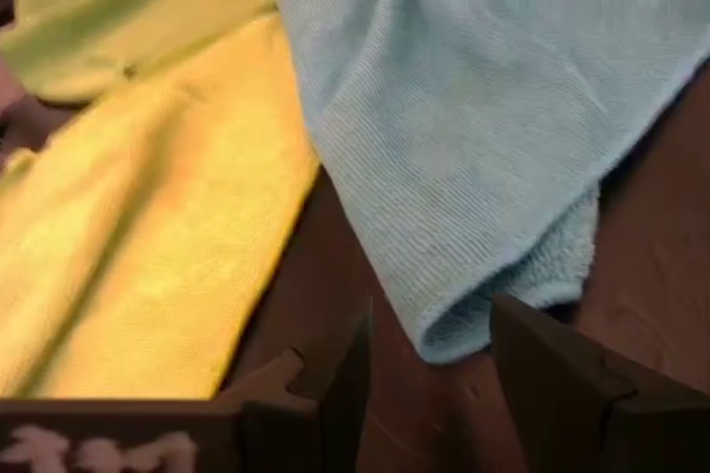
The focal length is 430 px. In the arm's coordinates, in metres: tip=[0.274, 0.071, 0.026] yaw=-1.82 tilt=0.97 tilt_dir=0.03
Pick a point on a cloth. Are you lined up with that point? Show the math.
Cloth: at (143, 216)
Spot straight below the gripper: (459, 347)
Error right in the picture ≈ -0.158 m
Error up in the picture ≈ 0.083 m
Picture right, in the arm's axes = (cos(yaw), sin(yaw)) = (cos(-1.82), sin(-1.82)) = (-0.247, -0.969)
Picture up, in the arm's axes = (-sin(yaw), cos(yaw)) = (0.969, -0.247)
Move = error right · picture right + error up · picture up = -0.158 · (-0.247, -0.969) + 0.083 · (0.969, -0.247) = (0.119, 0.133) m
New position = tip + move = (0.274, 0.071) + (0.119, 0.133) = (0.393, 0.204) m
Distance to move = √(0.119² + 0.133²) = 0.178 m
Lined up (within 0.02 m)? 0.178 ≥ 0.02, so no
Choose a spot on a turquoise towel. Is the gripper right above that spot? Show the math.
Turquoise towel: at (483, 100)
Spot straight below the gripper: (459, 347)
Error right in the picture ≈ 0.020 m
Error up in the picture ≈ 0.100 m
Picture right, in the arm's axes = (cos(yaw), sin(yaw)) = (cos(-1.82), sin(-1.82)) = (-0.247, -0.969)
Picture up, in the arm's axes = (-sin(yaw), cos(yaw)) = (0.969, -0.247)
Move = error right · picture right + error up · picture up = 0.020 · (-0.247, -0.969) + 0.100 · (0.969, -0.247) = (0.092, -0.044) m
New position = tip + move = (0.274, 0.071) + (0.092, -0.044) = (0.366, 0.027) m
Distance to move = √(0.092² + (-0.044)²) = 0.102 m
Lined up (within 0.02 m)? 0.102 ≥ 0.02, so no
